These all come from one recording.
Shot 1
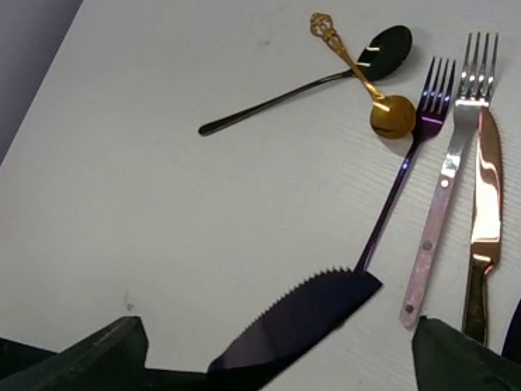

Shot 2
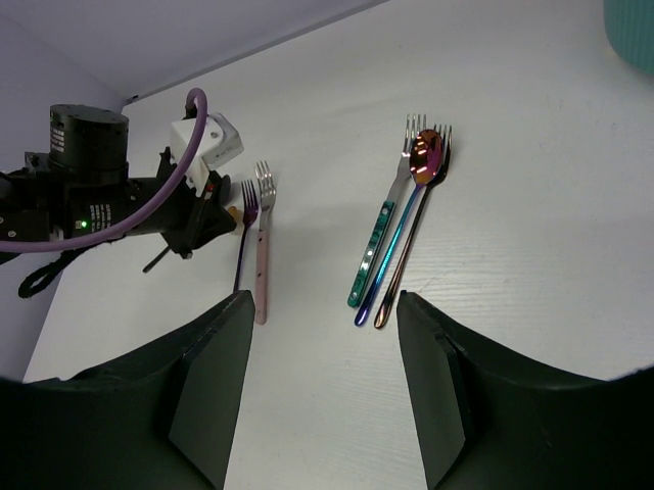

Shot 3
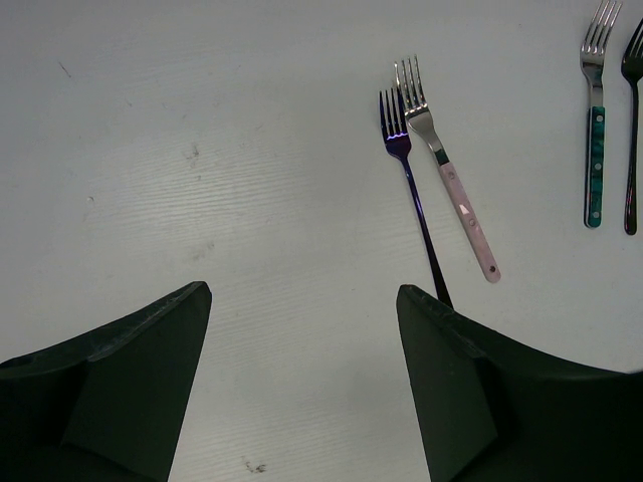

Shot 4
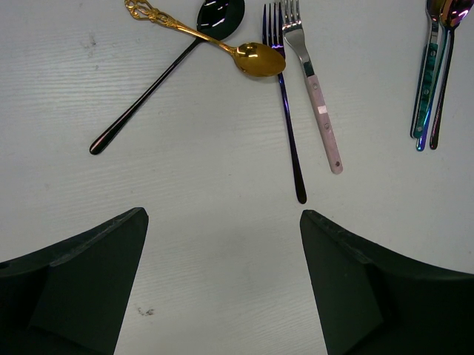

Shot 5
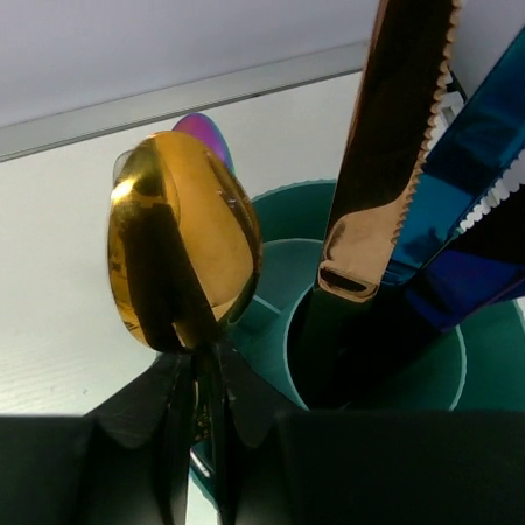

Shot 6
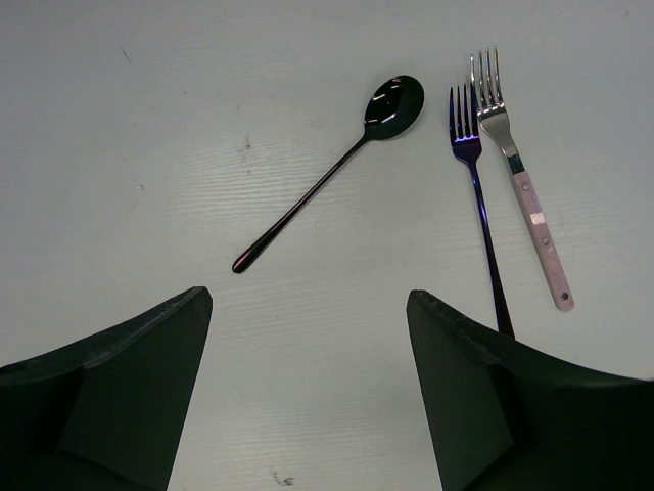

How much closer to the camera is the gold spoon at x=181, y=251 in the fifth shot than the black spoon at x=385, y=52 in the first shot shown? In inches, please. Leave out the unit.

12.8

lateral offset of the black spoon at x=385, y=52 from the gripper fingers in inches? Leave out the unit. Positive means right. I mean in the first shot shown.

+3.2

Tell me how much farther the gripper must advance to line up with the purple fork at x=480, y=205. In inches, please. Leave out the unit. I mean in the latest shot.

5.9

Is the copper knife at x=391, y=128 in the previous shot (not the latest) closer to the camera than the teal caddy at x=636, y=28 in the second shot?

Yes.

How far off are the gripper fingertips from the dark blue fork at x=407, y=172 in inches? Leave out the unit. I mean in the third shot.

9.3

